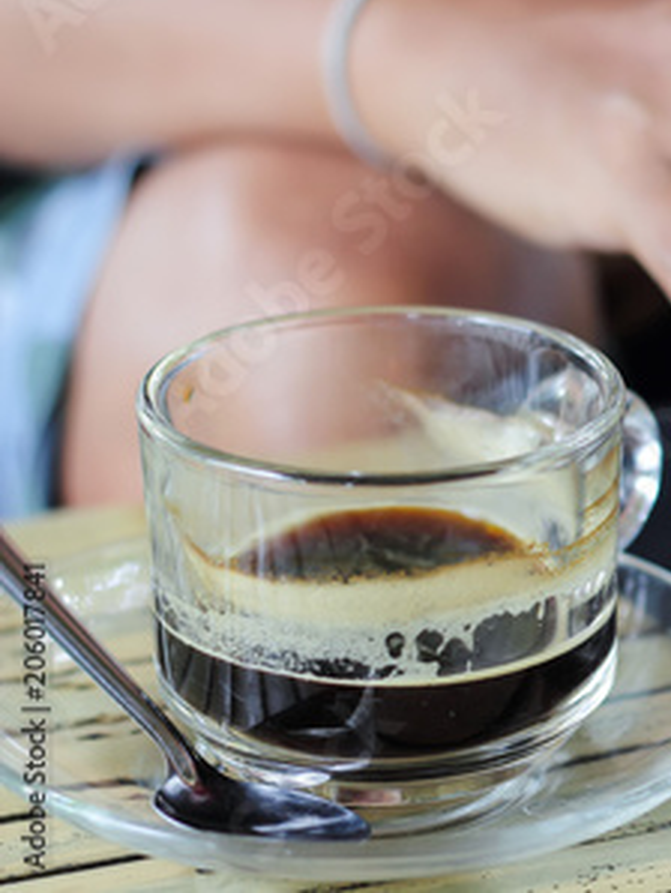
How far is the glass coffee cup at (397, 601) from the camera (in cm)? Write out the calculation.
Opposite edges: (143, 480), (661, 480)
Actual span ≈ 8.2 cm
Span in the image = 661 - 143 = 518 px
Focal length ≈ 4060 px
Depth = focal length × actual span / span in the image = 4060 × 8.2 / 518 = 64.3 cm
